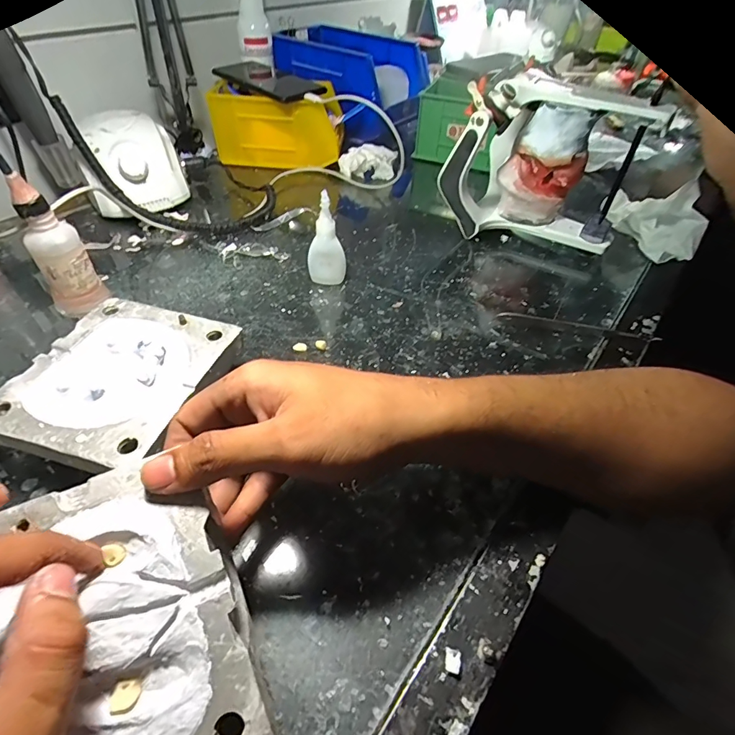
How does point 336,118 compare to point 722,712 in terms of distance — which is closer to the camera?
point 722,712

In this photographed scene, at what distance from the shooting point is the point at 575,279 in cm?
48.5

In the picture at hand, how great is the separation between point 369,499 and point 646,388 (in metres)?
0.178

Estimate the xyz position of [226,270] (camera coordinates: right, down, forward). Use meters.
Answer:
(-0.142, -0.098, 0.439)

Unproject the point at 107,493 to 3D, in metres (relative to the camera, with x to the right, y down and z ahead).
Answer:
(-0.116, 0.056, 0.192)

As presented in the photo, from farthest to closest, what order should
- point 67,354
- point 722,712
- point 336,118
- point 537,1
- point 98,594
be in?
point 537,1
point 336,118
point 722,712
point 67,354
point 98,594

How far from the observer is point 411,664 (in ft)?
0.709

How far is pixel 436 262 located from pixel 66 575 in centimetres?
40.2

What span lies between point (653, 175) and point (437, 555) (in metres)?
0.723

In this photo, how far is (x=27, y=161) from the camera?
0.510m

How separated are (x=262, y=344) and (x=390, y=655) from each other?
0.799 feet

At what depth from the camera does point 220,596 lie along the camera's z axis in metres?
0.180

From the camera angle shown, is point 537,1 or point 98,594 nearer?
point 98,594

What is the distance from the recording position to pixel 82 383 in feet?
0.901

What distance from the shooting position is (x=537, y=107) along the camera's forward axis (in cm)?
42.5

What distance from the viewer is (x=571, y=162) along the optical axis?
16.63 inches

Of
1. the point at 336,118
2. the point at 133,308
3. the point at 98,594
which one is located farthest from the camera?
the point at 336,118

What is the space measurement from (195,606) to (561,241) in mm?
475

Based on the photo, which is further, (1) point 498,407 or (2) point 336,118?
(2) point 336,118

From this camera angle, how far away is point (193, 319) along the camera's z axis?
0.320 metres

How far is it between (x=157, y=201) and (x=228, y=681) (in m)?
0.482

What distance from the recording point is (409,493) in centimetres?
27.7

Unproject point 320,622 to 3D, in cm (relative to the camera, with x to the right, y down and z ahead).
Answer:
(-2.5, 13.3, 22.5)
